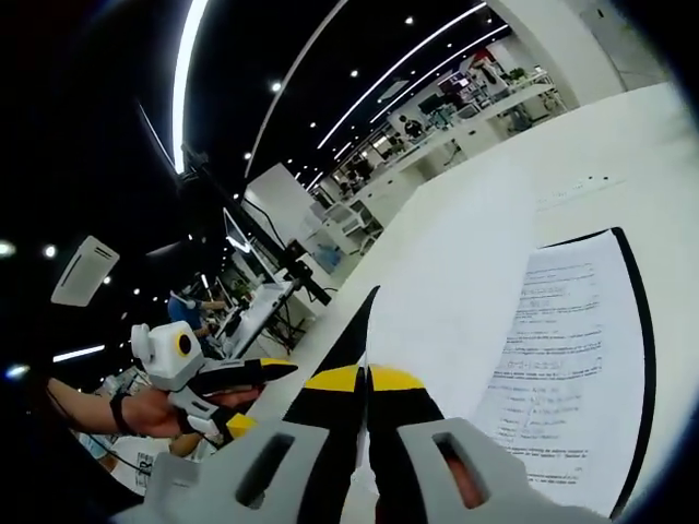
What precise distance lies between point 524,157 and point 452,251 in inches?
15.17

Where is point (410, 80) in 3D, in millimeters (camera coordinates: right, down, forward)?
(1353, -4879, 4457)

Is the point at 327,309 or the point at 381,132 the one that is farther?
the point at 381,132

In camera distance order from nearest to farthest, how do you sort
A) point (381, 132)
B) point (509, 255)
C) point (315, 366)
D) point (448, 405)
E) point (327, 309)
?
point (448, 405), point (509, 255), point (315, 366), point (327, 309), point (381, 132)

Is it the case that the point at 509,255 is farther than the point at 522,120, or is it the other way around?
the point at 522,120

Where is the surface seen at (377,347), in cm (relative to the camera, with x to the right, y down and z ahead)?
(2.9, 12.4, 33.7)

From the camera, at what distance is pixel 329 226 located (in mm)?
3609

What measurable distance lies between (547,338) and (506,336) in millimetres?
46

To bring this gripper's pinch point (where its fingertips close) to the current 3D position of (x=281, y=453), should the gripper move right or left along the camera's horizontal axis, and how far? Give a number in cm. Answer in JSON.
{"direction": "left", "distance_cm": 2.6}

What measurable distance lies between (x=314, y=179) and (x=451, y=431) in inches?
231.39

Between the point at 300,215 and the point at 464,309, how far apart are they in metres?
4.469

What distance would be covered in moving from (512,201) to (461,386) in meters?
0.365

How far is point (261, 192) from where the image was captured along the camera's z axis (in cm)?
423.1

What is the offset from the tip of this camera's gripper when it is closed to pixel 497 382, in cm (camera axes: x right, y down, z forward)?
(11.7, 3.9, 3.0)

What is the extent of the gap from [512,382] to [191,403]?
301 millimetres

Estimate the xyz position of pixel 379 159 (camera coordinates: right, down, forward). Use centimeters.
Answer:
(51.6, -259.9, 517.0)

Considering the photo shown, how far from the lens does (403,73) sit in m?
4.276

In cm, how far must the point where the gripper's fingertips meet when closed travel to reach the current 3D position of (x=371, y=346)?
23.5

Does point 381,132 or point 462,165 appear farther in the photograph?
point 381,132

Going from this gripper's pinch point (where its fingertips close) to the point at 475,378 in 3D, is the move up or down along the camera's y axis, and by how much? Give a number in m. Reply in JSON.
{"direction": "down", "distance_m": 0.042}

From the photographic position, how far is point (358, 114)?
4.929 metres

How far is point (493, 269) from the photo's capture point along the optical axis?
27.6cm

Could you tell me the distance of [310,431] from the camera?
0.052 meters

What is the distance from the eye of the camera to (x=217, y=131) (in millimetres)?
2488

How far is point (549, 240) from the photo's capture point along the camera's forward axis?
0.229 meters

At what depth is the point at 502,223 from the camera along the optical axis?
344 mm

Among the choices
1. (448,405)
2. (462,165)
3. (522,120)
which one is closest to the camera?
(448,405)
